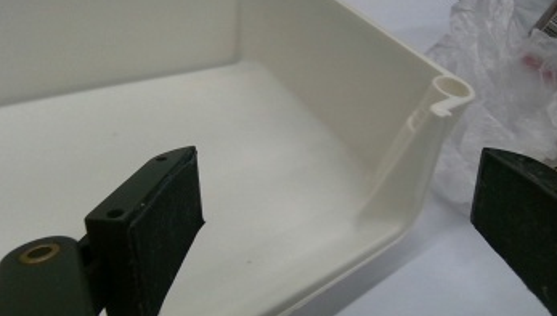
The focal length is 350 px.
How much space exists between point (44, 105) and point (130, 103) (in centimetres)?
4.9

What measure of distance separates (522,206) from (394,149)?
0.11 meters

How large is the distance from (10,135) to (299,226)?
0.17m

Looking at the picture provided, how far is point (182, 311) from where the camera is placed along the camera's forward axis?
149 mm

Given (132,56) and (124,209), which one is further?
(132,56)

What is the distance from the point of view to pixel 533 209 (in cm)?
7.4

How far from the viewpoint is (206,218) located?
18.1cm

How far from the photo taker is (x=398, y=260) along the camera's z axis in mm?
179

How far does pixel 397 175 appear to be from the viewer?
0.16 m

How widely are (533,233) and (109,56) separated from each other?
0.808ft

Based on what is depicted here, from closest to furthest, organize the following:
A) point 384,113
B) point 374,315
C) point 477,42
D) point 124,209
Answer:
point 124,209 → point 374,315 → point 384,113 → point 477,42

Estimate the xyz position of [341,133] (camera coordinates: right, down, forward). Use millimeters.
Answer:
(41, -16, 226)

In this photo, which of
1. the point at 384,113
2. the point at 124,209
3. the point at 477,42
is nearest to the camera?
the point at 124,209

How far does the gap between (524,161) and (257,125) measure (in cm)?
17.0

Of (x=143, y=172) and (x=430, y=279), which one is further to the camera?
(x=430, y=279)

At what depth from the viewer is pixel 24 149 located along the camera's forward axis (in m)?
0.20

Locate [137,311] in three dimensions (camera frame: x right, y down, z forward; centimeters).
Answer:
(-2.8, 3.1, 7.1)

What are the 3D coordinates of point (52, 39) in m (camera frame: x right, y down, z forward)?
(-0.132, -0.070, 0.213)

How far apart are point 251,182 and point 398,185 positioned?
82mm

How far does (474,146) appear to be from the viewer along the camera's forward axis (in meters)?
0.19

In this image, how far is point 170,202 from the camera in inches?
3.27

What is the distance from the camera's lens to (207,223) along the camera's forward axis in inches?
7.07
